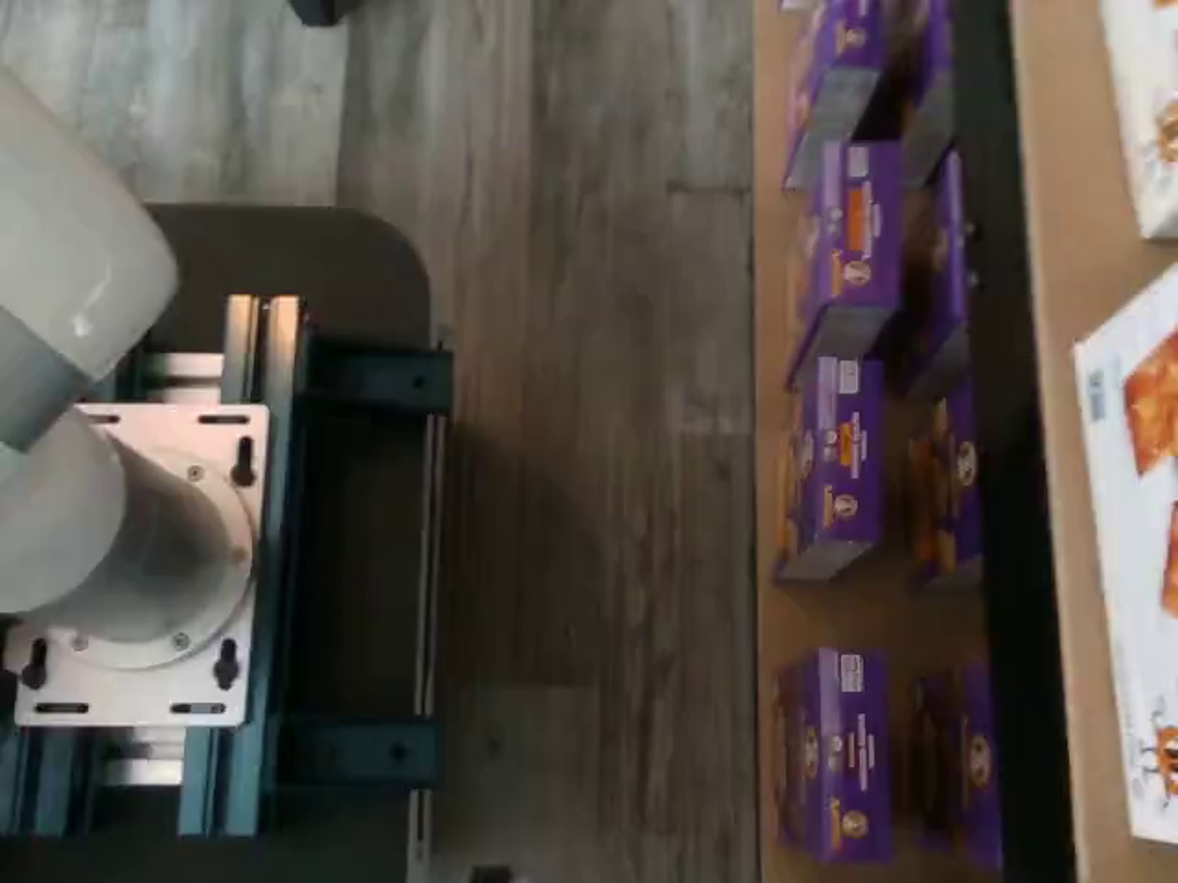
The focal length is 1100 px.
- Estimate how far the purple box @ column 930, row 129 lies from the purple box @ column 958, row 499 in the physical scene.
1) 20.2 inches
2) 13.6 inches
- 2
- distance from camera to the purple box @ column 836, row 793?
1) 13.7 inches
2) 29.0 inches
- 2
